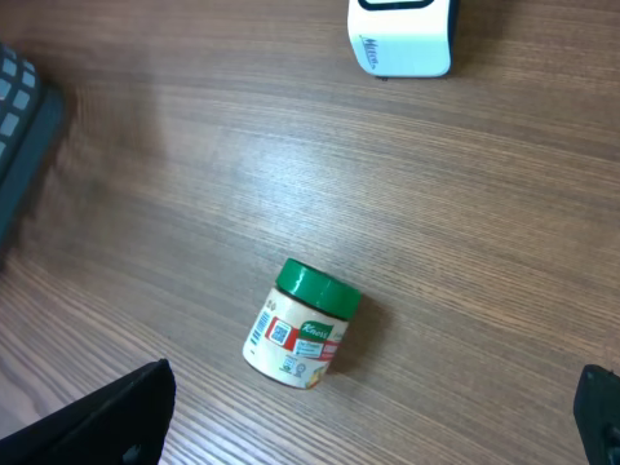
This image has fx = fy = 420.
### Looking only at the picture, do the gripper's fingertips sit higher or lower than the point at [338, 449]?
The gripper's fingertips are higher in the picture.

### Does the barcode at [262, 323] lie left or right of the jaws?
Measured against the claw, the barcode at [262, 323] lies left.

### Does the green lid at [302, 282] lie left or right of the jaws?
Measured against the claw, the green lid at [302, 282] lies left.

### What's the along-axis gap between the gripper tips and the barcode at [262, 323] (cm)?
Ignoring sideways offset, the barcode at [262, 323] is ahead of the fingertips along the gripper's pointing direction by 17.9 centimetres.

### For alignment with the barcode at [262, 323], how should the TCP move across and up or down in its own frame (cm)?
To line the gripper up with the barcode at [262, 323] in its own frame, it should move 8.3 centimetres left and 11.8 centimetres down.

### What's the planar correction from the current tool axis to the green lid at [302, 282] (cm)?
The alignment correction needed for the green lid at [302, 282] in the end effector's frame is 5.3 centimetres left and 8.8 centimetres down.

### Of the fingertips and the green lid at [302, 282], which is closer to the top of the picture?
The green lid at [302, 282] is nearer the top of the picture than the fingertips.

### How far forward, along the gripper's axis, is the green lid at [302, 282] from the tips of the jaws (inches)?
Along the gripper's pointing direction, the green lid at [302, 282] lies ahead of the fingertips by 7.4 inches.

